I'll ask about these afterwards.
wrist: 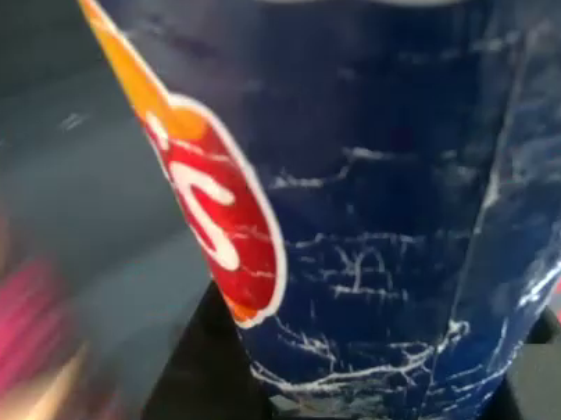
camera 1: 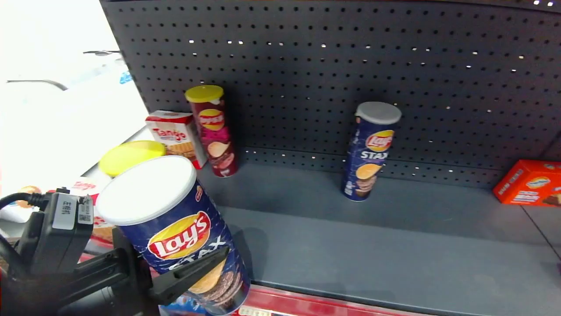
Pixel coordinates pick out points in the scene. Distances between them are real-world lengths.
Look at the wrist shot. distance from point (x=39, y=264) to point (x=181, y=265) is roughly 79 millimeters
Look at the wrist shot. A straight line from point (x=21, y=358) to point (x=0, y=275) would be 55 millimeters long.
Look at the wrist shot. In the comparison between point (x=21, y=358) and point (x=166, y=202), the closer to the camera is point (x=21, y=358).
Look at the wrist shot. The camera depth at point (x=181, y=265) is 274 millimeters.
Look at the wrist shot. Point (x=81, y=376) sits 230 millimeters from the camera.
